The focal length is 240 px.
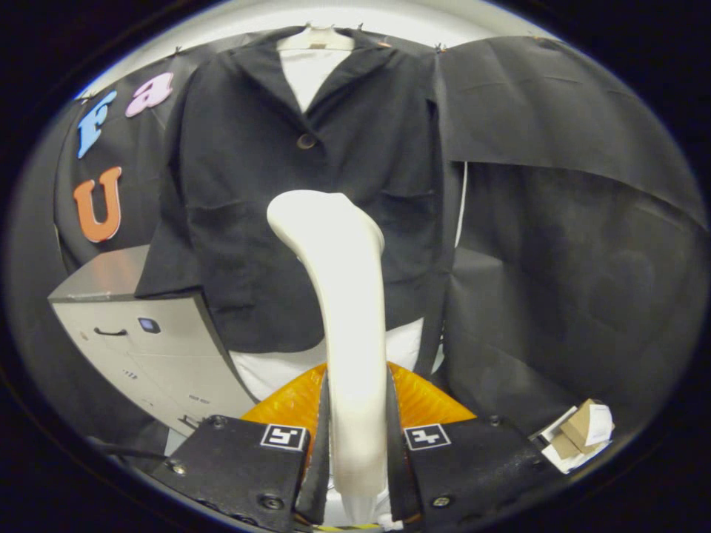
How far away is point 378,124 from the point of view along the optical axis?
0.926 ft

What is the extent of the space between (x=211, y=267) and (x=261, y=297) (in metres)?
0.082

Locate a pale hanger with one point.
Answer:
(315, 38)

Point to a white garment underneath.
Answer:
(310, 74)

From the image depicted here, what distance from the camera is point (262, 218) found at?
0.898 feet

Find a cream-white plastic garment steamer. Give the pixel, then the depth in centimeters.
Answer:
(347, 326), 11.7 centimeters

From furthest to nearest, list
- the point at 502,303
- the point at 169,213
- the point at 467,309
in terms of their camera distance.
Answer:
1. the point at 467,309
2. the point at 502,303
3. the point at 169,213

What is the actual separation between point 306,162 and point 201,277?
218 millimetres

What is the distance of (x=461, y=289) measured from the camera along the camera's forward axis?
37.01 inches

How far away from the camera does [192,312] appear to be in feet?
0.979

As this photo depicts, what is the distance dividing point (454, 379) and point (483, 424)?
1191 mm

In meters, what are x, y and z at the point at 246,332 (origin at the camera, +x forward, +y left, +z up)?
(0.302, 0.156, -0.106)

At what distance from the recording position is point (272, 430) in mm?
61

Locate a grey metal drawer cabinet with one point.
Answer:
[140, 348]

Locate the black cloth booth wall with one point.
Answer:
[569, 244]

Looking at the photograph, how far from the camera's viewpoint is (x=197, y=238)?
248 mm

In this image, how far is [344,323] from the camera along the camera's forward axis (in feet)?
0.384

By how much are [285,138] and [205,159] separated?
0.354 ft

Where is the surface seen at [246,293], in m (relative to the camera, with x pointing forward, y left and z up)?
(0.289, 0.144, -0.040)

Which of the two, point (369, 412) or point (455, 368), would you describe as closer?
point (369, 412)

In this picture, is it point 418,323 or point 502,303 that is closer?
point 418,323

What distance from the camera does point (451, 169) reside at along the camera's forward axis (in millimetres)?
774
